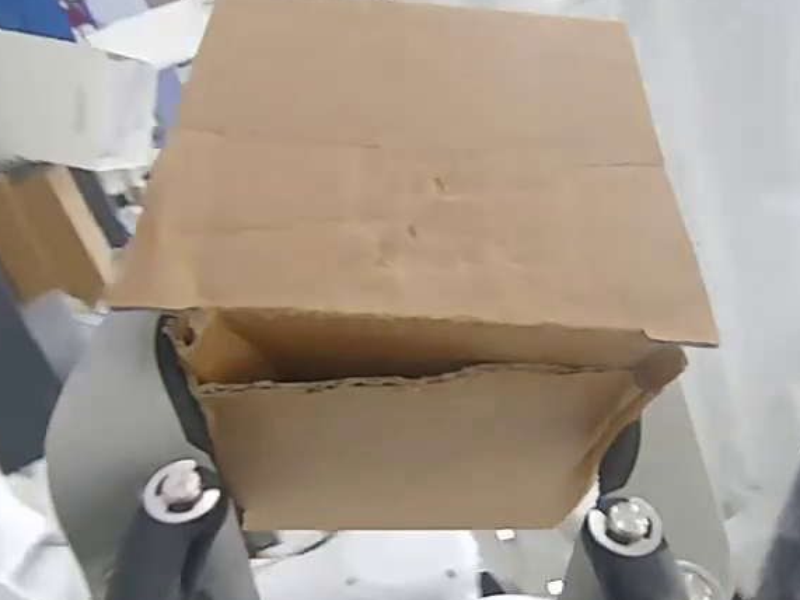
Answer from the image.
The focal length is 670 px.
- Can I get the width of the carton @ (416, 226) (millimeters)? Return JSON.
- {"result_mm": 84}
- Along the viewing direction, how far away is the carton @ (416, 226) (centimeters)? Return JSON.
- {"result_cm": 9.9}
